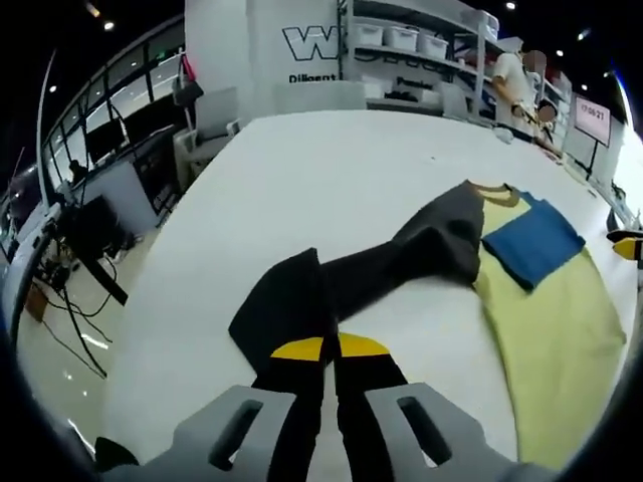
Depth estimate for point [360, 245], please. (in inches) 8.0 in
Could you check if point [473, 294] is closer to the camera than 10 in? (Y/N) Y
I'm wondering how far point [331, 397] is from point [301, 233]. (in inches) 6.2 in
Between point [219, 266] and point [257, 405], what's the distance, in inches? 6.5 in
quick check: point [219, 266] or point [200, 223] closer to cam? point [219, 266]
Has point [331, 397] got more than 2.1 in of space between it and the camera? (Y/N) Y
